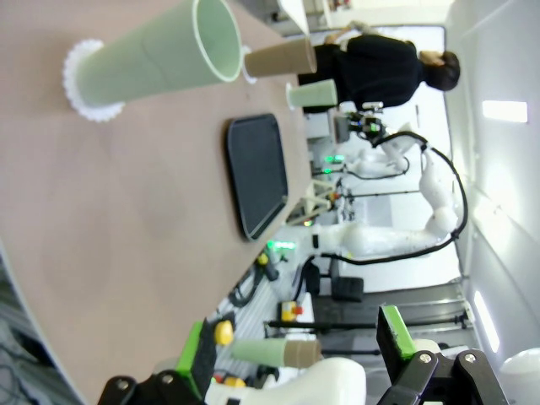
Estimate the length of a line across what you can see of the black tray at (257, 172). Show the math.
True span ≈ 26.0 cm
Edge pixels: (249, 118), (266, 227)
Span in pixels = √((266 − 249)² + (227 − 118)²) = 110 px
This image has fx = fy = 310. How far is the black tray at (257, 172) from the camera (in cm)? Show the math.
Depth = focal length × true span ÷ span in pixels = 310 × 26.0 ÷ 110 = 73.3 cm
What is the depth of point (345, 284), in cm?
374.7
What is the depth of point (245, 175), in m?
0.634
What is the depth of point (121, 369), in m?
0.315
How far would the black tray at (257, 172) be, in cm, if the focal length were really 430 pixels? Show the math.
Depth = focal length × true span ÷ span in pixels = 430 × 26.0 ÷ 110 = 101.6 cm
